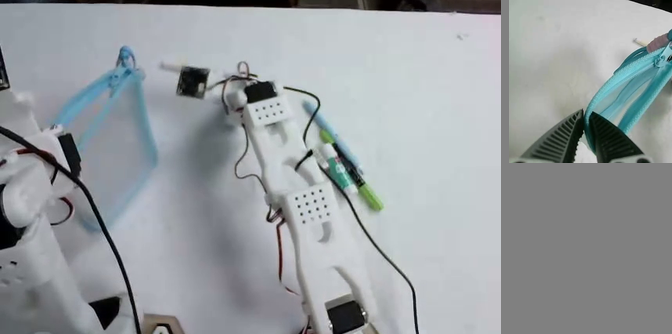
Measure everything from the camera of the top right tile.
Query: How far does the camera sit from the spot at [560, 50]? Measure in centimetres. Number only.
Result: 37.0
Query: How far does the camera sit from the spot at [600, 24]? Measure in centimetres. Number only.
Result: 39.6
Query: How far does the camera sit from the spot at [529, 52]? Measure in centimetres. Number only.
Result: 36.6
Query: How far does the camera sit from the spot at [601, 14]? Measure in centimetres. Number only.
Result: 40.6
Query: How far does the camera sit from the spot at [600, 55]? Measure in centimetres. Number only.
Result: 36.8
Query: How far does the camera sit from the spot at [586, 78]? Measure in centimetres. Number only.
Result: 34.8
